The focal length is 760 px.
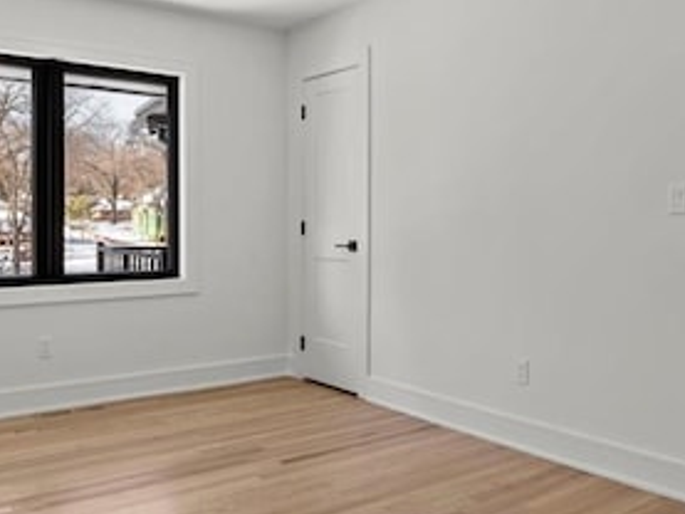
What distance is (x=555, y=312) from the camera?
3.59 m

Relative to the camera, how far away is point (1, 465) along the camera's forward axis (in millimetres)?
3496

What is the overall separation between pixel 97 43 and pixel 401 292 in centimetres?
242

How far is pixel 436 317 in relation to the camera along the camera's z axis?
14.0 ft

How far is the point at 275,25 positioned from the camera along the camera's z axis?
17.3 ft

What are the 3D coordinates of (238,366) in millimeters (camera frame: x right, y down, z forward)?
(-722, 752, 5282)

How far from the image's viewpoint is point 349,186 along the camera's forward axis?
4905 millimetres

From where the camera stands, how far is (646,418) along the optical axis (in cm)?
322

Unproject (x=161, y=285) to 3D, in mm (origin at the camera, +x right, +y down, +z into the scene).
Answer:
(-1179, 178, 4947)

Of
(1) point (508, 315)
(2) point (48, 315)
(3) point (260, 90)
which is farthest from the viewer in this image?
(3) point (260, 90)

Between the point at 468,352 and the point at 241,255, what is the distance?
1.93 meters

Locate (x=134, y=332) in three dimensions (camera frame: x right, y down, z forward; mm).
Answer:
(-1329, 474, 4855)

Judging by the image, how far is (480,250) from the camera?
3964 mm

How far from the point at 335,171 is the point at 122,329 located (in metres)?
1.71

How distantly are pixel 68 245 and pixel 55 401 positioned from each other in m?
0.94

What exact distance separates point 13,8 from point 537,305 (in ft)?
11.0

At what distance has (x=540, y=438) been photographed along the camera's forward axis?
3650 millimetres

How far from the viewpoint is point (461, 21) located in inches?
158

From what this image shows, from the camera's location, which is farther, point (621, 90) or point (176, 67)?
point (176, 67)

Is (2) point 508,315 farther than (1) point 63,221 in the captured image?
No

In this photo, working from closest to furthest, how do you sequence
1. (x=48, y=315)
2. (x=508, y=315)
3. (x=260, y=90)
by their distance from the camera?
(x=508, y=315) < (x=48, y=315) < (x=260, y=90)

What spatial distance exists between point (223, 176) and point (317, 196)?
662 millimetres

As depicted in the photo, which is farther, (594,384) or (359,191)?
(359,191)
